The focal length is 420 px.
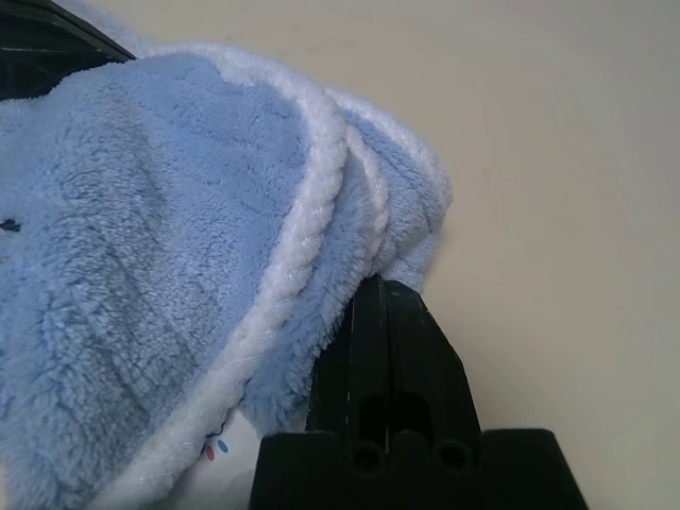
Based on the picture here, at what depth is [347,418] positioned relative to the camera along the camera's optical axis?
75mm

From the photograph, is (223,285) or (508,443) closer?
(508,443)

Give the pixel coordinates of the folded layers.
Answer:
(139, 213)

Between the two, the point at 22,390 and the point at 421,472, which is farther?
the point at 22,390

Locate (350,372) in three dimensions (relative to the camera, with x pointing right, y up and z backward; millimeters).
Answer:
(3, -23, -83)

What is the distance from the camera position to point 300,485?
58mm

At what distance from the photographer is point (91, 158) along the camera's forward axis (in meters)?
0.115

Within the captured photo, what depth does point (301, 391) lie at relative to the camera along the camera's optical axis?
0.100m

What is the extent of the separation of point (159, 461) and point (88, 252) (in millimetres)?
52

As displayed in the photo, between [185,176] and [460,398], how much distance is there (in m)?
0.095

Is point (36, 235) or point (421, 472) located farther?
point (36, 235)

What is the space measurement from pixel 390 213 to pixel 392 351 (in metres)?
0.052

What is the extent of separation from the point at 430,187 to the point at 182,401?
3.94 inches

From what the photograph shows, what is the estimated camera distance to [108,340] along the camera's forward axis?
9.5 cm

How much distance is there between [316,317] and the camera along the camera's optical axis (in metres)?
0.103

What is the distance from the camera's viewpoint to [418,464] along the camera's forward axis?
6.0 cm

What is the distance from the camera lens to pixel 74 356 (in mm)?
91

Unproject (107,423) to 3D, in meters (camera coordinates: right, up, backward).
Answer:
(-0.049, -0.037, -0.091)
